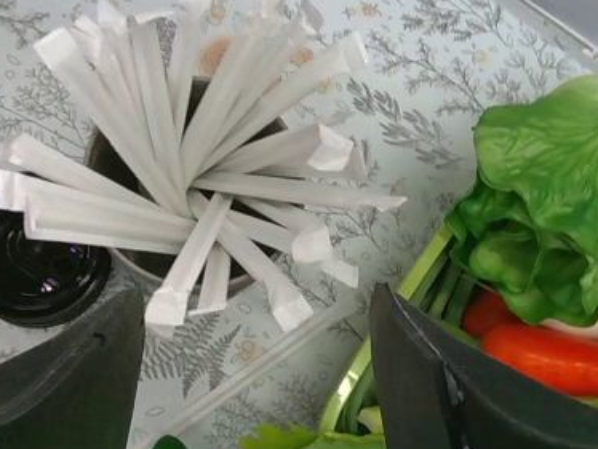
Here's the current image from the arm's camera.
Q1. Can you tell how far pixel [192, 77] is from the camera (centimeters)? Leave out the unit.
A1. 30.1

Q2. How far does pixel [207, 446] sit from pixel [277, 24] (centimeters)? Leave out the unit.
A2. 28.5

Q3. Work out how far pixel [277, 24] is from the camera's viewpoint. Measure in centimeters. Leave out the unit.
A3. 26.4

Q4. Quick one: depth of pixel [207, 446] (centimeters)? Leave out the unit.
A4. 41.9

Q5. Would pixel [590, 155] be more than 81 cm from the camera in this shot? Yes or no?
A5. No.

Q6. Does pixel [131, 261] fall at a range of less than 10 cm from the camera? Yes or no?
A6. No.

